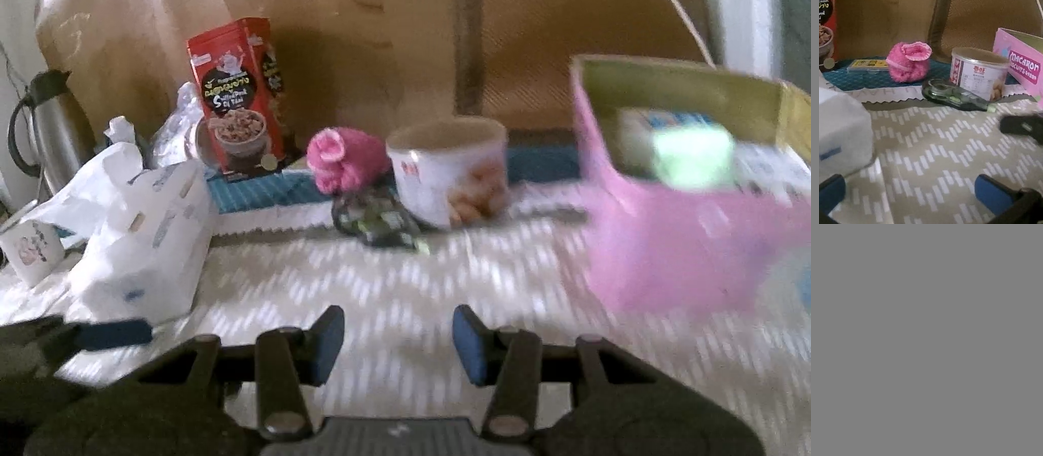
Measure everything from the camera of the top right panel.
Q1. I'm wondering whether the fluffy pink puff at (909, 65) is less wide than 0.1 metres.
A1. Yes.

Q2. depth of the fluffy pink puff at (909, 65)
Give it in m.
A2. Around 0.28 metres.

